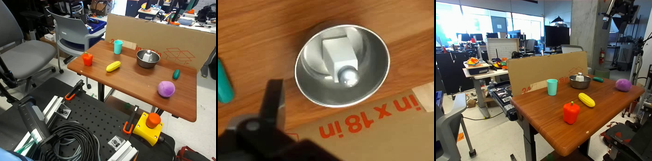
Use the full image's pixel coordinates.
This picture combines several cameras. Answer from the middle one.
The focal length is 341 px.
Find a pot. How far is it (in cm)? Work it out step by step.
Pixel: (366, 88)
Edges: (331, 27), (353, 105)
Apparent size = √((353 − 331)² + (105 − 27)²) = 81 px
Physical size ≈ 11.0 cm
Depth = focal length × physical size ÷ apparent size = 341 × 11.0 ÷ 81 = 46.3 cm
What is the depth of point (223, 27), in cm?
42.1
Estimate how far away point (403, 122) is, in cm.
51.7
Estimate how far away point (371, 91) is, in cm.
45.8
